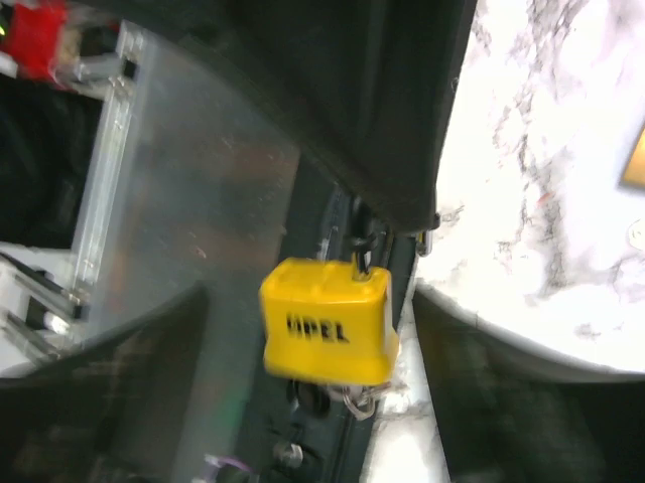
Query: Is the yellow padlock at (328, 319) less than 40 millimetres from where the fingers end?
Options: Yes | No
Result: Yes
